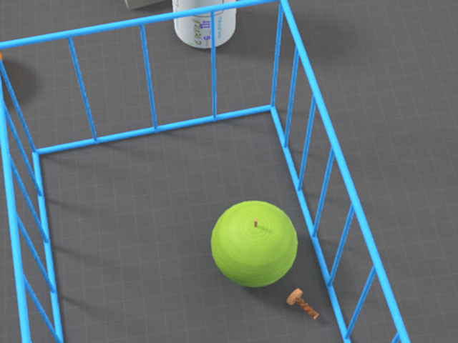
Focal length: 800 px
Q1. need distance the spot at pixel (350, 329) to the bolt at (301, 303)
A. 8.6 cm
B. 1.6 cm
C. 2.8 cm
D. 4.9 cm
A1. D.

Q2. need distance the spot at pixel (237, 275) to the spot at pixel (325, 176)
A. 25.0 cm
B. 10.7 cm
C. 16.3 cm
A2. B.

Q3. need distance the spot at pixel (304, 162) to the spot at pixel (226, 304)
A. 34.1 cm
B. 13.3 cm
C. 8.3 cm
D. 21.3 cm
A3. B.

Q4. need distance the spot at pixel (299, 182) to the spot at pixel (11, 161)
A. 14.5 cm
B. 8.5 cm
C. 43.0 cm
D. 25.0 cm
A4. D.

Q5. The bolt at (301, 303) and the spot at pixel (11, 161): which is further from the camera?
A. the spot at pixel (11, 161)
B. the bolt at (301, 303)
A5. B.

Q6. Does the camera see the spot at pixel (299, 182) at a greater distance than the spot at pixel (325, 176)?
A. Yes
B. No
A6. A.

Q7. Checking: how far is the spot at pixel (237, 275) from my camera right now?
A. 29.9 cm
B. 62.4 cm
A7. B.

